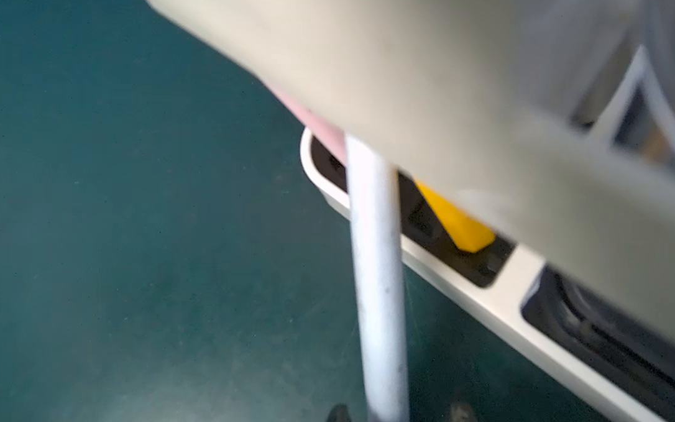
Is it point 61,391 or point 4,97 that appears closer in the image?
point 61,391

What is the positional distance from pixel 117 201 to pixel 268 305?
0.247 feet

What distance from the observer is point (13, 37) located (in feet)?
0.74

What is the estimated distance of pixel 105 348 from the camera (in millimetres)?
145

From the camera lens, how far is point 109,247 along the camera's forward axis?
0.16 m

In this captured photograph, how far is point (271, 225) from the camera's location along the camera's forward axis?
0.464ft

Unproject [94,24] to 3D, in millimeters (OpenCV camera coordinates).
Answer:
(-112, -82, 210)

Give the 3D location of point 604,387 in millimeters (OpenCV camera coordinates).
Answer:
(57, 35, 83)

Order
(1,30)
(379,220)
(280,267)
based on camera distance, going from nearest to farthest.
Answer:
(379,220), (280,267), (1,30)

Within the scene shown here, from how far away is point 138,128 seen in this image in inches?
6.94

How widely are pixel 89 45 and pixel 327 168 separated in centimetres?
14.6

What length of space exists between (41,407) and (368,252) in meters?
0.12

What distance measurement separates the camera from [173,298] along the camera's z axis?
144 millimetres

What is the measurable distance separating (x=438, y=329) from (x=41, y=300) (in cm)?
13.7

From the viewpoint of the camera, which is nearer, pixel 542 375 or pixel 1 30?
pixel 542 375

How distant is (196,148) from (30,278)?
0.07m

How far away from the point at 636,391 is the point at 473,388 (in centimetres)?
3.7

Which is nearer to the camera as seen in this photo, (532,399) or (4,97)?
(532,399)

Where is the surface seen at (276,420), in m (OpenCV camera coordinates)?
(-0.016, 0.053, 0.119)

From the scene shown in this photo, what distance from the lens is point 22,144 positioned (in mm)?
194

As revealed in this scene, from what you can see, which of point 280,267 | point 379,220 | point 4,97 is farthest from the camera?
point 4,97

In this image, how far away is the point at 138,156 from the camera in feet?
0.56

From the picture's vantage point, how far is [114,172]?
0.564 ft
